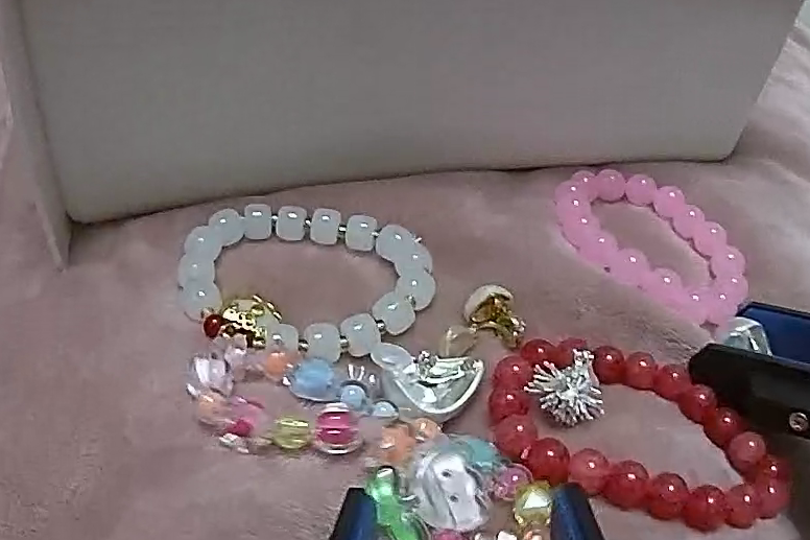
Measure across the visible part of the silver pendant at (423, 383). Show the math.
Real size ≈ 2.2 cm
Opposite edges: (381, 377), (475, 392)
Size in pixels = √((475 − 381)² + (392 − 377)²) = 95 px
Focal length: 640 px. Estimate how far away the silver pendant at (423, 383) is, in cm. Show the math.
Distance from the camera = focal length × real size ÷ size in pixels = 640 × 2.2 ÷ 95 = 14.8 cm
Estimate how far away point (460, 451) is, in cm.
13.7
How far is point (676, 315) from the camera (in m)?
0.182
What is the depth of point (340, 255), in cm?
17.8
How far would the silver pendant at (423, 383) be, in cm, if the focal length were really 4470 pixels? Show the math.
Distance from the camera = focal length × real size ÷ size in pixels = 4470 × 2.2 ÷ 95 = 103.5 cm
